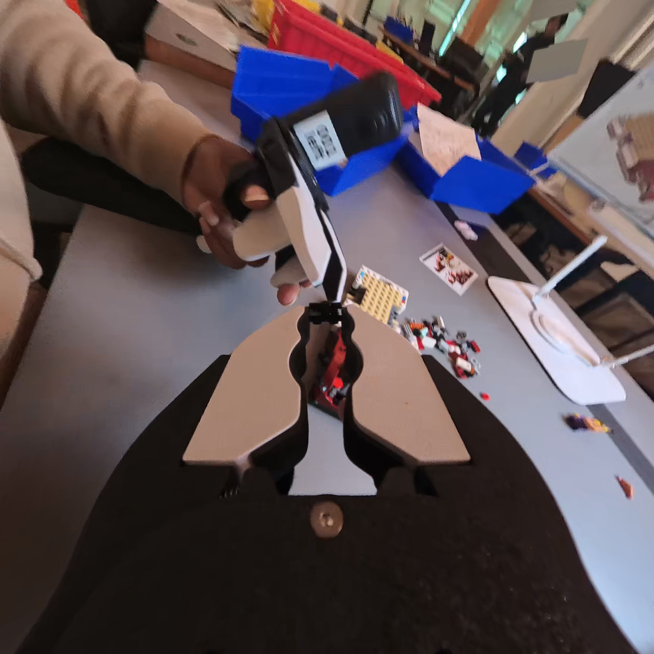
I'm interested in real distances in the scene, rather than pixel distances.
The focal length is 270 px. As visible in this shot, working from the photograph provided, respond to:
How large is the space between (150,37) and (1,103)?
0.382m

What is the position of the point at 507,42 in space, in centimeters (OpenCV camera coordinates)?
(287.5, -453.1, 437.3)

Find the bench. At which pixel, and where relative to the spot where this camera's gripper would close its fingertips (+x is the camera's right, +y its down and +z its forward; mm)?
(141, 318), offset (-139, 2, 62)

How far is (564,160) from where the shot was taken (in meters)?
0.364

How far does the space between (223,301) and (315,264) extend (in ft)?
0.428

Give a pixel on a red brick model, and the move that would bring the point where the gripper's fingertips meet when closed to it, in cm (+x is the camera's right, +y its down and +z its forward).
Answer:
(336, 364), offset (0.7, 3.6, 5.8)

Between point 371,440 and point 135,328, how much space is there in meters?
0.203

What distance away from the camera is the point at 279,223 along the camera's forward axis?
0.166 metres

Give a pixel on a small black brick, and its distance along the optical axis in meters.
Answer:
[325,314], 0.135 meters

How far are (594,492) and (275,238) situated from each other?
388 mm

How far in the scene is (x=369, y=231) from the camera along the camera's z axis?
16.35 inches

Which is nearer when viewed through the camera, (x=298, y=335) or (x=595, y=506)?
(x=298, y=335)

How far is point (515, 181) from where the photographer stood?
0.617 m

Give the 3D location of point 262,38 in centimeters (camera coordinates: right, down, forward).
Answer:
(-17.9, -79.4, 75.5)

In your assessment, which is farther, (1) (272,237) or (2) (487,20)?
(2) (487,20)

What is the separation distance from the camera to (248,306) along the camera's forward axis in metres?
0.250

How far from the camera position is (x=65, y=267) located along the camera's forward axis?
0.207 m

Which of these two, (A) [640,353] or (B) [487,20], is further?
(B) [487,20]

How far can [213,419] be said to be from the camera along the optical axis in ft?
0.237

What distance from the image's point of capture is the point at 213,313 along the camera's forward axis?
0.762 ft
